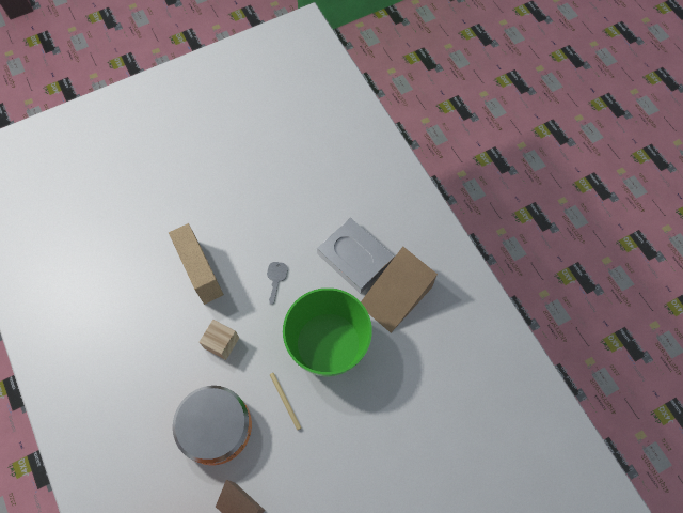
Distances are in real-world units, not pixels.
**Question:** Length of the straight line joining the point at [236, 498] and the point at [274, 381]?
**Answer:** 14cm

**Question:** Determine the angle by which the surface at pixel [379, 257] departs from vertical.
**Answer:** 90°

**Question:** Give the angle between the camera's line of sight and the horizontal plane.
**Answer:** 67°

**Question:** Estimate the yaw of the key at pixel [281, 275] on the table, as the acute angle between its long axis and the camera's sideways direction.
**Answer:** 81°

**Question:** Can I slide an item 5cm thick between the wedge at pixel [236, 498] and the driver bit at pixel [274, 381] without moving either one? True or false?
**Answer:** true

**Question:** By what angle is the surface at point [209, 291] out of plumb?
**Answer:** 0°

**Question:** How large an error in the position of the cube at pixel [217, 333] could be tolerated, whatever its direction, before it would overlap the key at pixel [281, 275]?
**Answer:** 6cm

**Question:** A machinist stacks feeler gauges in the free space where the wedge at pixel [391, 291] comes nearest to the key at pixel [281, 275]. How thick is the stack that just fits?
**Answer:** 10cm

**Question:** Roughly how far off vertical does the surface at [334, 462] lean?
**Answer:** 90°

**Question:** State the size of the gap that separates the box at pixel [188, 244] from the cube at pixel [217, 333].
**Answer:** 3cm

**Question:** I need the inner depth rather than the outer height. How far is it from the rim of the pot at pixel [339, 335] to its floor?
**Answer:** 6cm

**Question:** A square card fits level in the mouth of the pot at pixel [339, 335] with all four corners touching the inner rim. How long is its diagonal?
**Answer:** 10cm

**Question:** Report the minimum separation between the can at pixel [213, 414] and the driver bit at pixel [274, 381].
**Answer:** 4cm

